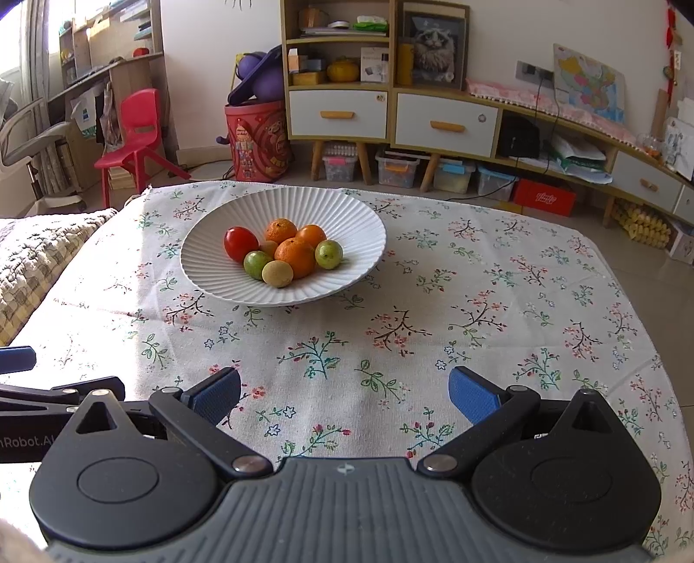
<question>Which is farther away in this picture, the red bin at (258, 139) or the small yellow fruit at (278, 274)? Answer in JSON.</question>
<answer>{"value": "red bin"}</answer>
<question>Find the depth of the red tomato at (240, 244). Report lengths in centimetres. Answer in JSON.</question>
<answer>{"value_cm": 31.0}</answer>
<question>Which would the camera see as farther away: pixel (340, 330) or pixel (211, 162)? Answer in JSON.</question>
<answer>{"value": "pixel (211, 162)"}</answer>
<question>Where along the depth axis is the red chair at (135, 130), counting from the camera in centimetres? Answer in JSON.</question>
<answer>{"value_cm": 114.9}</answer>
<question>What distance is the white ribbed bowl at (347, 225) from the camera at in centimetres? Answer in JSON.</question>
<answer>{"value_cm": 35.6}</answer>
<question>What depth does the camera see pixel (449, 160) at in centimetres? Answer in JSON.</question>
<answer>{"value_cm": 112.3}</answer>
